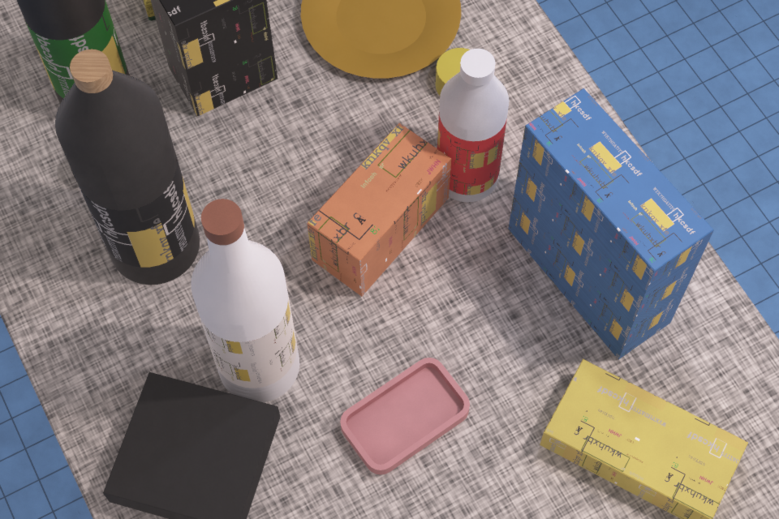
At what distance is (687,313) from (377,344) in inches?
11.61

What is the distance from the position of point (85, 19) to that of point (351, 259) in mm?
325

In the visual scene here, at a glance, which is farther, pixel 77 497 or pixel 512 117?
pixel 77 497

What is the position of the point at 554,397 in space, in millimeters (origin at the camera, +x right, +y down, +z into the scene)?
(152, 127, 1258)

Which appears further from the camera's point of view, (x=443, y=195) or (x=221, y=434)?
(x=443, y=195)

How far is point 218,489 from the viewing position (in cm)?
119.1

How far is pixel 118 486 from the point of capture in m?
1.193

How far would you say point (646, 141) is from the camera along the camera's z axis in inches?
86.02

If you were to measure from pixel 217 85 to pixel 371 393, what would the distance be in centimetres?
35.3

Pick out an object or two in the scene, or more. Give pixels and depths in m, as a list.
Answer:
- tray [405, 415]: 1.248 m

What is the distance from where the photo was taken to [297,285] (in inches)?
51.50

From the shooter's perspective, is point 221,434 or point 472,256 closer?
point 221,434

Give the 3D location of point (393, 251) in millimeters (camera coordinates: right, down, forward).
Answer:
(3, -7, 1299)

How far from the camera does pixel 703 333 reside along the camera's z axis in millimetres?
1285

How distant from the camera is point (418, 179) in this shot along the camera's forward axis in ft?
4.150

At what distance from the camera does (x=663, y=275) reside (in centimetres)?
112.5

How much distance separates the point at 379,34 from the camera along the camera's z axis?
4.681ft

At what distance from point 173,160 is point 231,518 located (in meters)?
0.313
